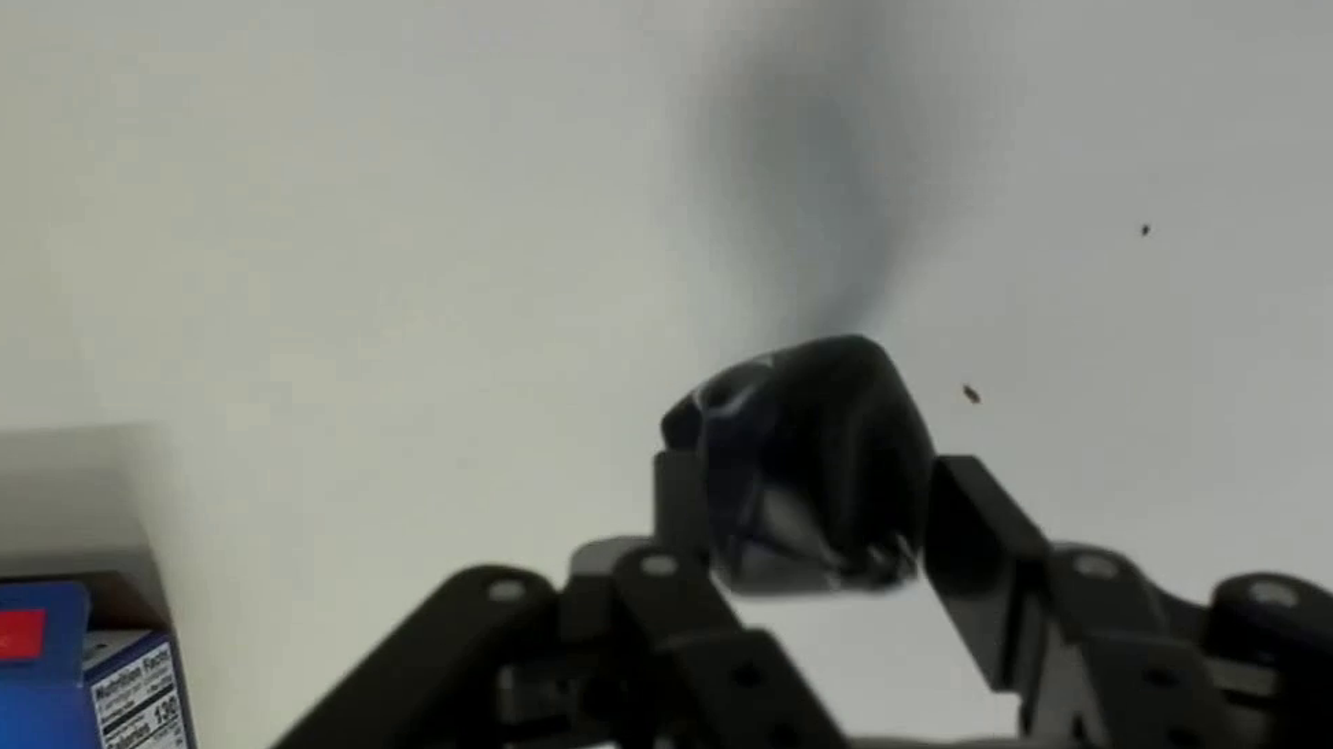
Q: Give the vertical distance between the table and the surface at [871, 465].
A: about 95 mm
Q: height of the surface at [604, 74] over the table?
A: about 0 mm
